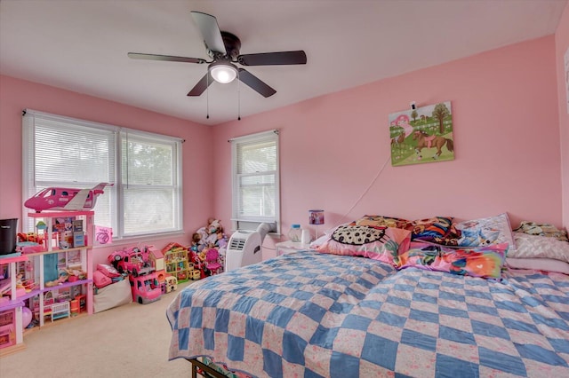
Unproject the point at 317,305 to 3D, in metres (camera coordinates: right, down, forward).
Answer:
(0.16, 0.56, 1.26)

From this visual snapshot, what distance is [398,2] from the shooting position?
1798mm

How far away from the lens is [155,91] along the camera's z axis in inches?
125

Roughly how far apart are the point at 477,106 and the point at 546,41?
663 millimetres

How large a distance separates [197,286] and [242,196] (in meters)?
2.75

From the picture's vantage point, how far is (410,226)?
2.61 meters

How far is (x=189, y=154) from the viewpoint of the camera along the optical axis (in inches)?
171

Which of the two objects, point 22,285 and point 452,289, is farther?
point 22,285

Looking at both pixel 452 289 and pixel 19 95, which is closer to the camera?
pixel 452 289

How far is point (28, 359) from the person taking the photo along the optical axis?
6.79 feet

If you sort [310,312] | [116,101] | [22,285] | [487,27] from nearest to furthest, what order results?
1. [310,312]
2. [487,27]
3. [22,285]
4. [116,101]

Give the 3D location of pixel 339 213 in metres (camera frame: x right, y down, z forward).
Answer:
(0.68, 0.30, 3.25)

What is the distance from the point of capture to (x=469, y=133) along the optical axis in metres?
2.50

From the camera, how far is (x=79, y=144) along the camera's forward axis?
319 cm

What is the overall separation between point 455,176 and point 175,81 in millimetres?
3096

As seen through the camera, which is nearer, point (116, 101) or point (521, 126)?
point (521, 126)

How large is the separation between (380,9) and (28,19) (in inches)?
101

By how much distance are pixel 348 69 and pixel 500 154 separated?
163cm

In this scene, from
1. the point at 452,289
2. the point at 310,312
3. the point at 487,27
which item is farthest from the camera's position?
the point at 487,27

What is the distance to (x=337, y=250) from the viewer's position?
2.42 m

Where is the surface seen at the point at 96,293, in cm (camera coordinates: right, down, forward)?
(-215, 119, 299)

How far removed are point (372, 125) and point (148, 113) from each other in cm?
314

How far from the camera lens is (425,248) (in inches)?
88.2
